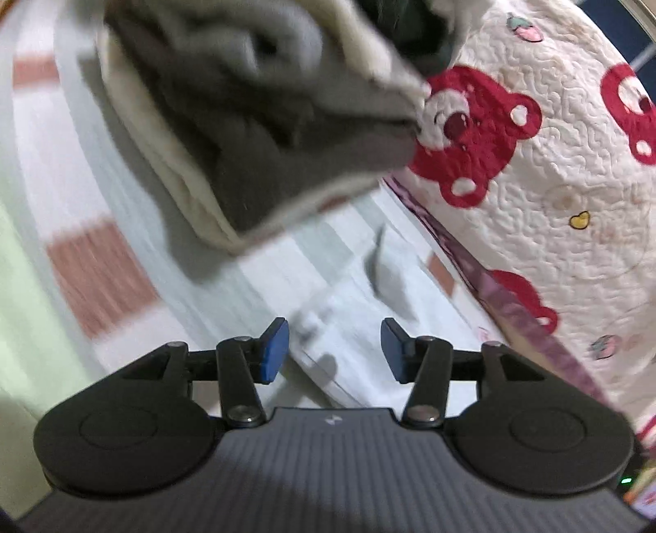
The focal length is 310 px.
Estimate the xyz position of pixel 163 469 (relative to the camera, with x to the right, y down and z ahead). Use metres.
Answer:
(-0.030, 0.039, 0.039)

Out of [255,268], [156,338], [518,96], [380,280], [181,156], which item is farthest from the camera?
[518,96]

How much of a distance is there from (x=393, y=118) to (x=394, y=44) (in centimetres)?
16.3

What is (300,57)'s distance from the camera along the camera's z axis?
134 millimetres

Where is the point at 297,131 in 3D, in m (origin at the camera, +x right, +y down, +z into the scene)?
(-0.019, -0.072, 0.167)

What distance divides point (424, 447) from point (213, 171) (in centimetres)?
17.3

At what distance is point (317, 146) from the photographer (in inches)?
7.52

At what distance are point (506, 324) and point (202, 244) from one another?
0.540 m

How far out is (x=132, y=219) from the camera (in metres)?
0.178

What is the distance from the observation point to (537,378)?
0.069 metres

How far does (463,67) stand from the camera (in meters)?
0.405

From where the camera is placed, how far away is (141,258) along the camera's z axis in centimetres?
17.0

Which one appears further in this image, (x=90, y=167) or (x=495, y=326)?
(x=495, y=326)

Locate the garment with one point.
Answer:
[369, 348]

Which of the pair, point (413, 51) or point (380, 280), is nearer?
point (413, 51)

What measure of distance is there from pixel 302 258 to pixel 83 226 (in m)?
0.183

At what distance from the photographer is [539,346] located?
481 millimetres

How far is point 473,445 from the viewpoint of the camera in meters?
0.047
